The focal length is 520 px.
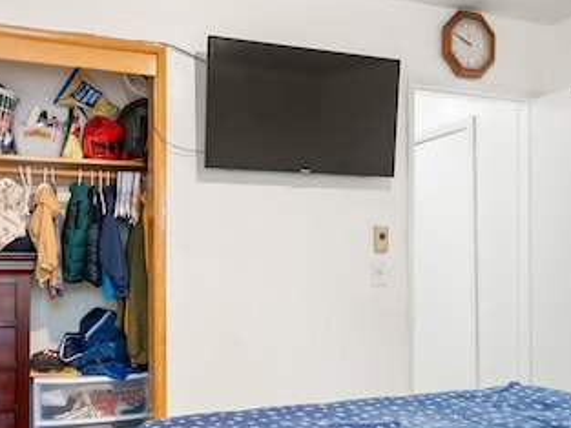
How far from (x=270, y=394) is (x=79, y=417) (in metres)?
0.91

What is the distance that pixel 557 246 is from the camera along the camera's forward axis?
3022 mm

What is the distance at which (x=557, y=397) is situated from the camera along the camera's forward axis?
6.11 feet

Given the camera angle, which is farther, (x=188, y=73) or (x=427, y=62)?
(x=427, y=62)

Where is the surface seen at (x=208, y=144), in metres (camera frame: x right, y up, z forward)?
(-0.35, 0.30, 2.33)

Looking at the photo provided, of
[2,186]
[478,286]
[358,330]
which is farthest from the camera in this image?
[478,286]

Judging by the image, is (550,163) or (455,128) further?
(455,128)

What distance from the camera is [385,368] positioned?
273 centimetres

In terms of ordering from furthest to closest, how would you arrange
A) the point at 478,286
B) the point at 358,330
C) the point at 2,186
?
the point at 478,286
the point at 358,330
the point at 2,186

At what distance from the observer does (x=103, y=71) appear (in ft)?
8.07

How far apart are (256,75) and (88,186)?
974mm

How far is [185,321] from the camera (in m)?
2.30

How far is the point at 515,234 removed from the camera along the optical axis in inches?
128

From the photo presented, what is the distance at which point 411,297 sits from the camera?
2.79 metres

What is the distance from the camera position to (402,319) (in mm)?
2775

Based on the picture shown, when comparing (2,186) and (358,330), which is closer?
(2,186)

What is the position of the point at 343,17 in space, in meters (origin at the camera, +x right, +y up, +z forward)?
(0.26, 0.97, 2.77)

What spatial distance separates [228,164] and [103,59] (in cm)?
71

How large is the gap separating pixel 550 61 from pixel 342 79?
1.43 meters

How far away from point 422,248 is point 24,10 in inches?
119

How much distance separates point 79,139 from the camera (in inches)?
97.7

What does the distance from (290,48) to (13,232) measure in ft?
4.98

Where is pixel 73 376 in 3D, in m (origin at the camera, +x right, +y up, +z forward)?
(-1.00, -0.77, 2.30)
